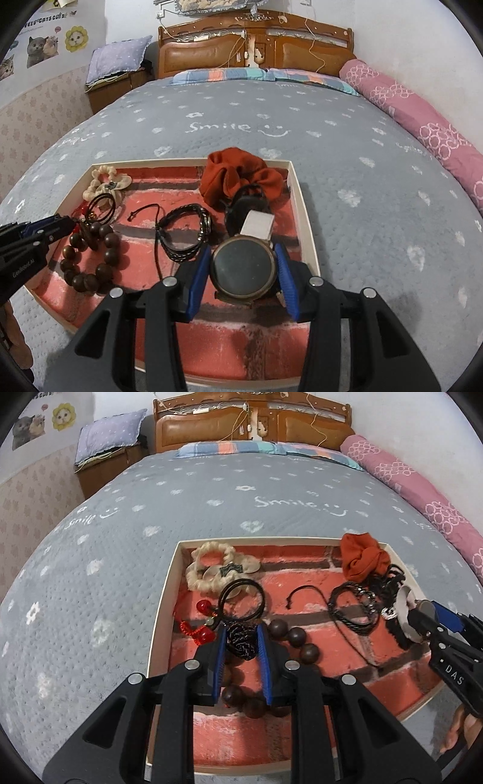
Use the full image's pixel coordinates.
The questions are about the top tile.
Quick one: depth of the round dark-faced watch at (x=243, y=269)?
[A] 23.1 centimeters
[B] 10.5 centimeters
[C] 15.6 centimeters
Answer:
B
What distance separates the surface at (x=88, y=158) from the round dark-faced watch at (x=243, y=269)?
[A] 80.5 centimeters
[B] 138.8 centimeters
[C] 46.8 centimeters
[D] 27.1 centimeters
Answer:
C
quick check: the pale strap at (x=258, y=225) or the surface at (x=373, y=202) closer to cam?
[A] the pale strap at (x=258, y=225)
[B] the surface at (x=373, y=202)
Answer:
A
From where this photo was taken, how far away is the surface at (x=88, y=158)?
[A] 33.6 centimeters
[B] 15.4 centimeters
Answer:
A
